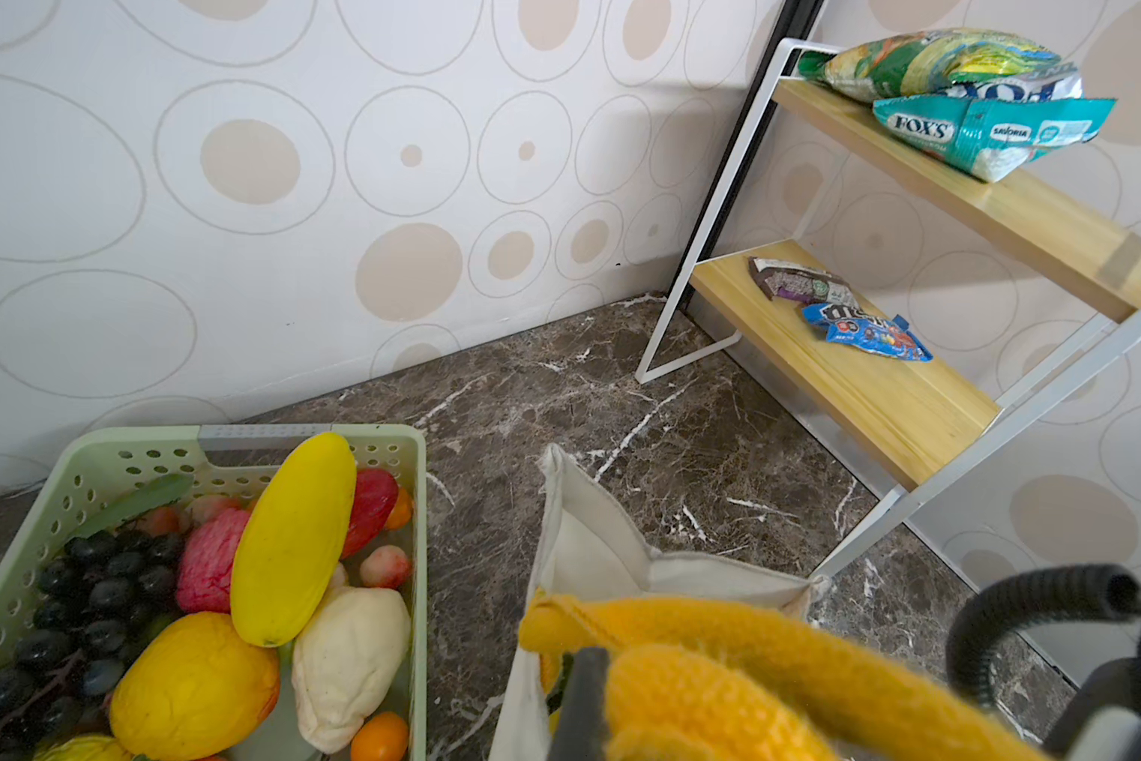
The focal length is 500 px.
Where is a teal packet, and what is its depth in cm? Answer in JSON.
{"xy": [988, 136], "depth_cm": 33.3}
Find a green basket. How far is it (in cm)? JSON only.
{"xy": [109, 461], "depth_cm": 33.2}
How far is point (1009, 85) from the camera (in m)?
0.326
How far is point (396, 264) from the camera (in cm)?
47.4
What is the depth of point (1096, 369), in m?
0.298
